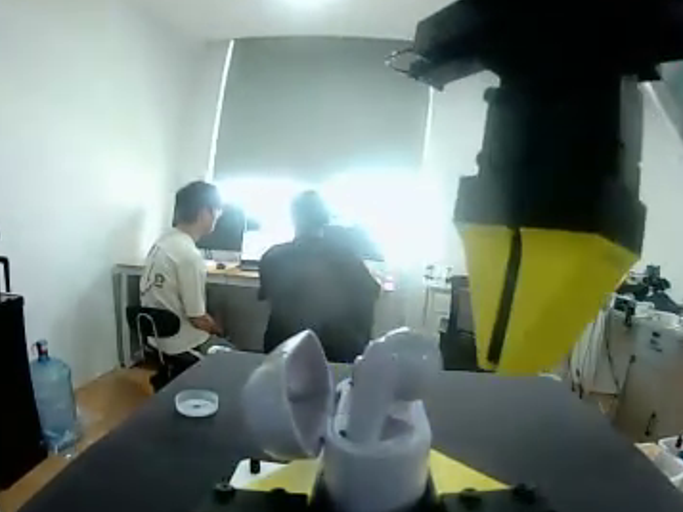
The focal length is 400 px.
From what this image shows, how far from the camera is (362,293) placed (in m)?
1.675

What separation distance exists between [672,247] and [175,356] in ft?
11.751

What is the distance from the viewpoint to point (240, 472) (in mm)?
343

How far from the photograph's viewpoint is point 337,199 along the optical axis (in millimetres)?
2831

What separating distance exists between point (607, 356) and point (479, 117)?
1846 mm

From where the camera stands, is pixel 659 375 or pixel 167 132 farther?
pixel 167 132

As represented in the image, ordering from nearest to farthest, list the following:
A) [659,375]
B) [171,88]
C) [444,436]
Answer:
1. [444,436]
2. [659,375]
3. [171,88]

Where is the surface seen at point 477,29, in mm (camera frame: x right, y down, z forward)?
(39, -70, 103)

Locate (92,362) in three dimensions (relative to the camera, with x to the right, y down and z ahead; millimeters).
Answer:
(-1508, 586, 2025)

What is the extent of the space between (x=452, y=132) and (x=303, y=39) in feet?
4.488

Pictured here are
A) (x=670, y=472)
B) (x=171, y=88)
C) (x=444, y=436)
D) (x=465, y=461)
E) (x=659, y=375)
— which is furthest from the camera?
(x=171, y=88)

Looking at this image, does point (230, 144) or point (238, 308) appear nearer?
point (238, 308)

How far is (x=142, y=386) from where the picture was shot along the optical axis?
2.074 m

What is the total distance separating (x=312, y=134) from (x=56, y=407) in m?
2.363

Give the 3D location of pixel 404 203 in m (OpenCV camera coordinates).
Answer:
(0.435, -0.371, 2.775)

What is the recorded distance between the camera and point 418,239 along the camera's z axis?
276.8 centimetres

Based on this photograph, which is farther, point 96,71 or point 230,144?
point 230,144

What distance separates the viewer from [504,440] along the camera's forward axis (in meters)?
0.443

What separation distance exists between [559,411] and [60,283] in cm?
225.1

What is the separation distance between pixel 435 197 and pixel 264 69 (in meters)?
1.640

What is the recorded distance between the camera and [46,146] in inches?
63.68

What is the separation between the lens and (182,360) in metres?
1.694

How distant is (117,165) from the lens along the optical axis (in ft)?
7.266
